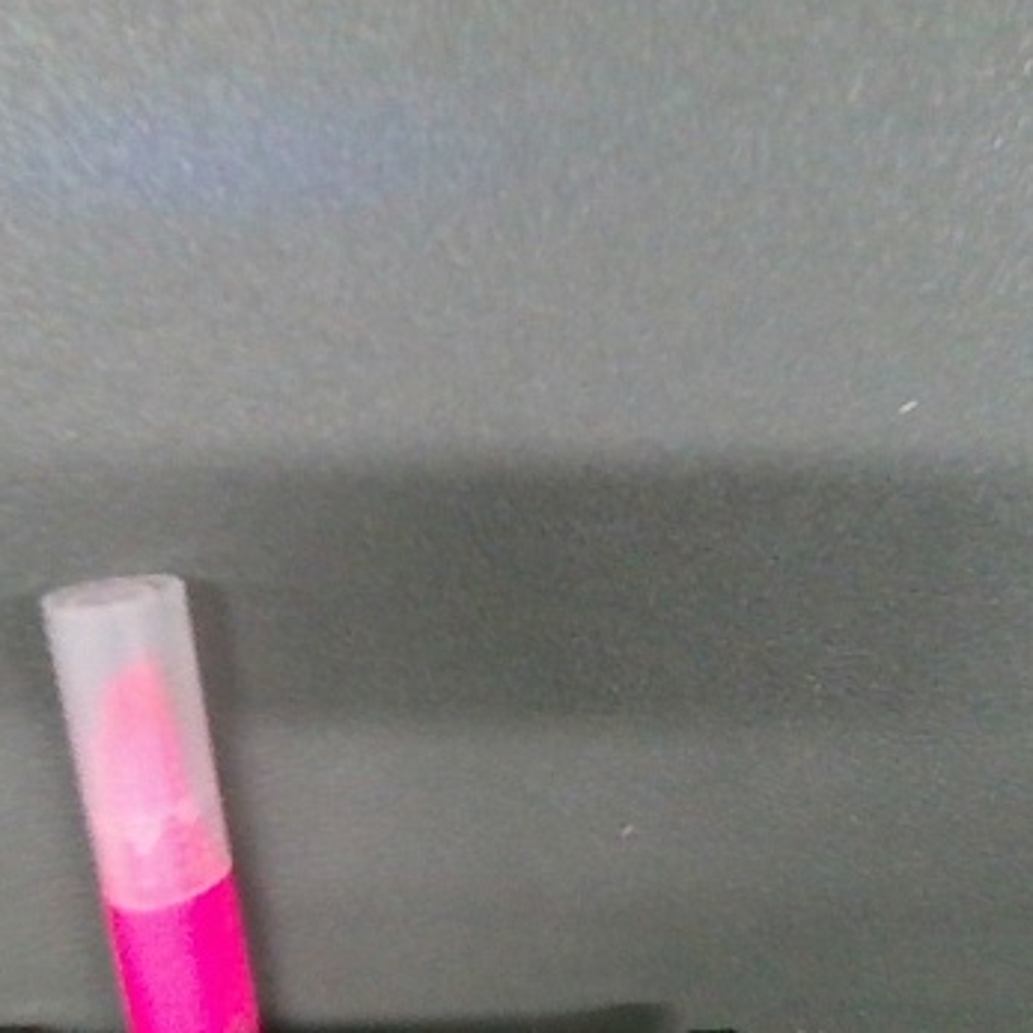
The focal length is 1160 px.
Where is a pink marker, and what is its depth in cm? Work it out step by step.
Location: (120, 632)
Opposite edges: (126, 995), (248, 971)
Apparent span = sqrt((248 - 126)^2 + (995 - 971)^2) = 124 px
Real span ≈ 1.4 cm
Distance = focal length * real span / apparent span = 1160 * 1.4 / 124 = 13.1 cm
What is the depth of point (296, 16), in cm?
11.1
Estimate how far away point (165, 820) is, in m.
0.129
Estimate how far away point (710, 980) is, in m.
0.146
